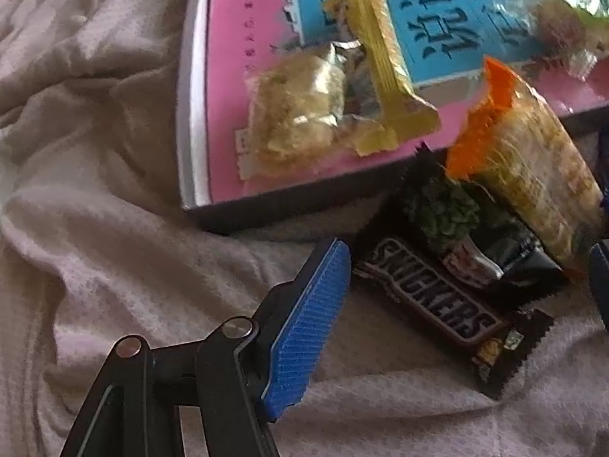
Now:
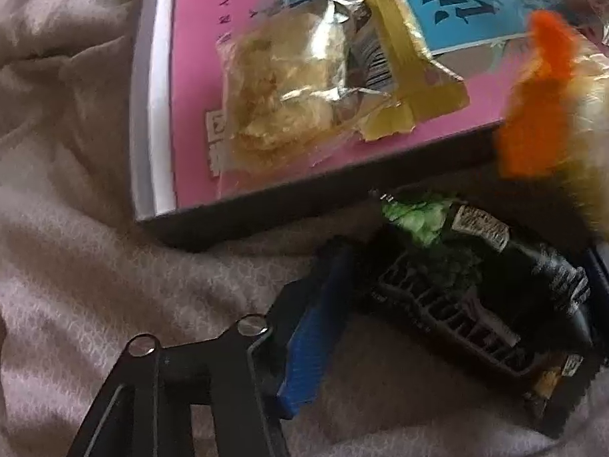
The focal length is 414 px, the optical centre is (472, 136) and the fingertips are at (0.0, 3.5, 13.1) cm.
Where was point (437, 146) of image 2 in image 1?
[413, 161]
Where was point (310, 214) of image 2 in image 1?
[314, 210]
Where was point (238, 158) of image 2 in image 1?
[260, 166]
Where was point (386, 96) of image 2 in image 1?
[374, 122]
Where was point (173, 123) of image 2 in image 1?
[209, 138]
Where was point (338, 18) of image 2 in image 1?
[339, 59]
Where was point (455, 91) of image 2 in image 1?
[430, 118]
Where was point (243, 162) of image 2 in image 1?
[264, 169]
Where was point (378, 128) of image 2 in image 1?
[368, 146]
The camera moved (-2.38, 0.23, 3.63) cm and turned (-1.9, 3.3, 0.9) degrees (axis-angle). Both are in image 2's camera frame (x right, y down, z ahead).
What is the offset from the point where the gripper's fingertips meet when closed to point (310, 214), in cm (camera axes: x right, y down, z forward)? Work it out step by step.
Match in image 1: (314, 210)
Lens distortion: too large to triangulate
Depth by eye: about 11.8 cm
Right of the camera: about -5.0 cm
Down from the camera: about 2.4 cm
Offset = (right, down, depth) - fingertips = (-5.0, 2.4, 11.8) - (0.0, 3.5, 13.1) = (-5.0, -1.1, -1.3) cm
Between the fingers? maybe
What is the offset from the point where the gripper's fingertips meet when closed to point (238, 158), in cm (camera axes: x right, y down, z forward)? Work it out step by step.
Match in image 1: (260, 166)
Lens distortion: too large to triangulate
Depth by eye: about 11.6 cm
Right of the camera: about -7.5 cm
Down from the camera: about 0.7 cm
Offset = (right, down, depth) - fingertips = (-7.5, 0.7, 11.6) - (0.0, 3.5, 13.1) = (-7.5, -2.8, -1.5) cm
Between the fingers? no
